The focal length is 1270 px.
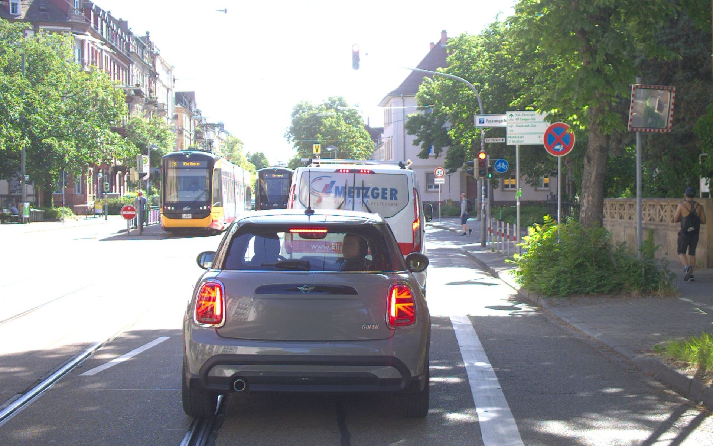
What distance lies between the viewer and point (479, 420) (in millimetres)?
8857

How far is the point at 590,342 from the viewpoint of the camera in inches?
576

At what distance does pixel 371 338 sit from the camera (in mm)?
8337

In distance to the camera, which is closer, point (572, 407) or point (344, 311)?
point (344, 311)

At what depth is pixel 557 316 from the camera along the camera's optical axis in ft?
59.8

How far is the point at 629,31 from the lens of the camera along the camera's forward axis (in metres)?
23.8

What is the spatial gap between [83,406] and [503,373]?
4.02m

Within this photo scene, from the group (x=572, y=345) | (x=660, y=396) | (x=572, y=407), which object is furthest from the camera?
(x=572, y=345)

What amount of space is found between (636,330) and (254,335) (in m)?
8.17

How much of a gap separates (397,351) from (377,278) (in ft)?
1.64

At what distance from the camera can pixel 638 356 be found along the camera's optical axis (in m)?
12.9

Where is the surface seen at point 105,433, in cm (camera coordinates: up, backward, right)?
(-140, -835, -163)

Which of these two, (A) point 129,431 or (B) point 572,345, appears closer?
(A) point 129,431

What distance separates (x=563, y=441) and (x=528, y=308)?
10821mm

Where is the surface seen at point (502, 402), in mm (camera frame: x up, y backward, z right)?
(-1411, -9850, 1148)

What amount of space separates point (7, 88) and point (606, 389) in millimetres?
60741

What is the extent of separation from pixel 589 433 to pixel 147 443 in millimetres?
2975

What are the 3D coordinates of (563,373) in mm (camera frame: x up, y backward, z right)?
(-1427, -11815, 1943)

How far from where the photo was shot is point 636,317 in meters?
17.0

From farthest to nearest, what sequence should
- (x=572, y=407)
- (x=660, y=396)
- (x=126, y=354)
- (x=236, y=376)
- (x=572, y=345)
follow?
(x=572, y=345)
(x=126, y=354)
(x=660, y=396)
(x=572, y=407)
(x=236, y=376)

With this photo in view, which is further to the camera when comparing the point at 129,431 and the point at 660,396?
the point at 660,396

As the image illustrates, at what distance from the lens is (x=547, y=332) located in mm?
15437

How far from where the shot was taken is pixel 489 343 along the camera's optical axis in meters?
14.0
